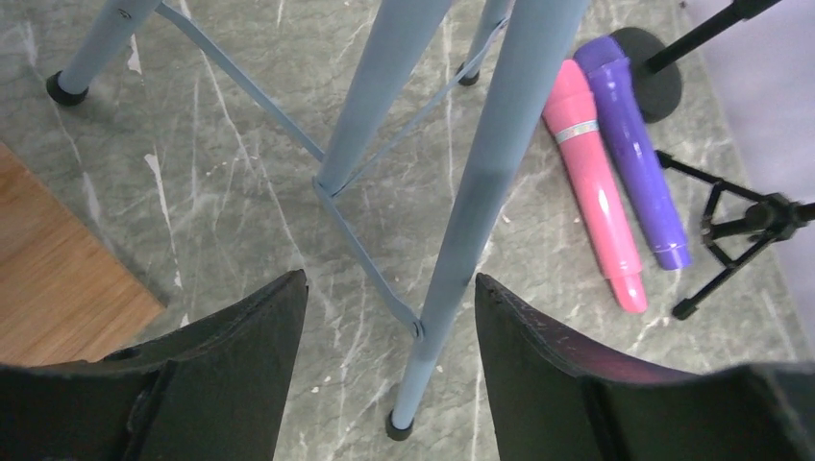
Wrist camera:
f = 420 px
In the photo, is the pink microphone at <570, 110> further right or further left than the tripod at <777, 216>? left
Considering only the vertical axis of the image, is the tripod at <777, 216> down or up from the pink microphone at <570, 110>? down
